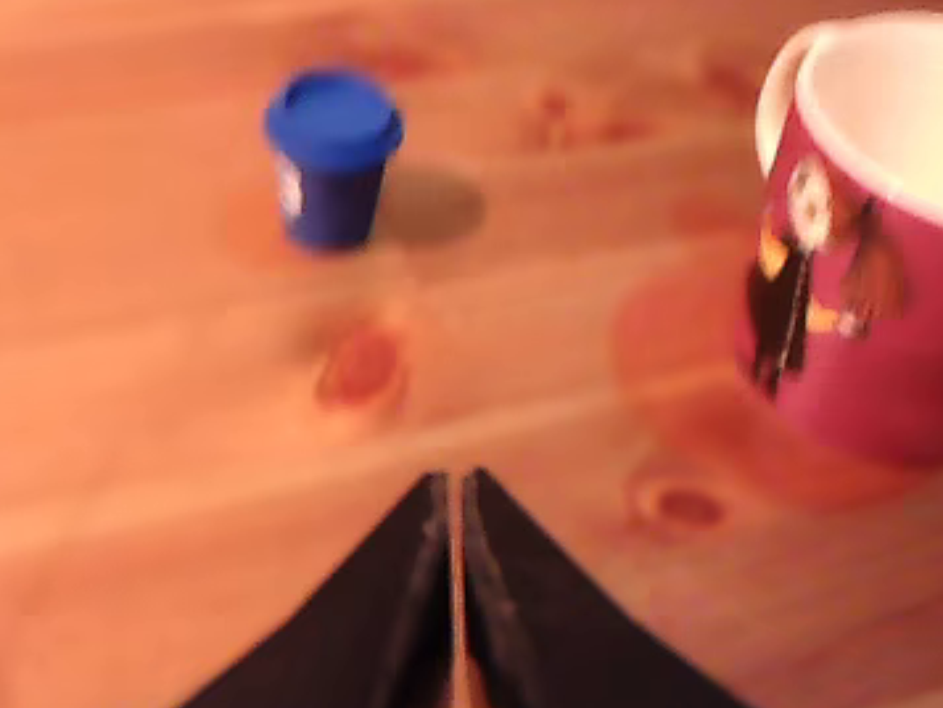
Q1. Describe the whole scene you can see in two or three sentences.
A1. A small dark blue cup-shaped container with a brighter blue lid stands on a wooden surface with visible knots, towards the upper left. On the right, partly out of view, is a larger magenta mug with a white interior and a printed picture on its side. The dark jaws of the gripper point in from the bottom, nearly closed and with nothing between them.

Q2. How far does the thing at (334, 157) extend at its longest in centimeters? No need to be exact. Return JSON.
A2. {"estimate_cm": 5}

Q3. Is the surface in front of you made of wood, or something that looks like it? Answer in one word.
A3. Yes

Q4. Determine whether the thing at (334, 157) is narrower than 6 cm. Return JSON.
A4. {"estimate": true}

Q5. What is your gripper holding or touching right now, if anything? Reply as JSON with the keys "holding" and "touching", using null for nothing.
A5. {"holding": null, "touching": null}

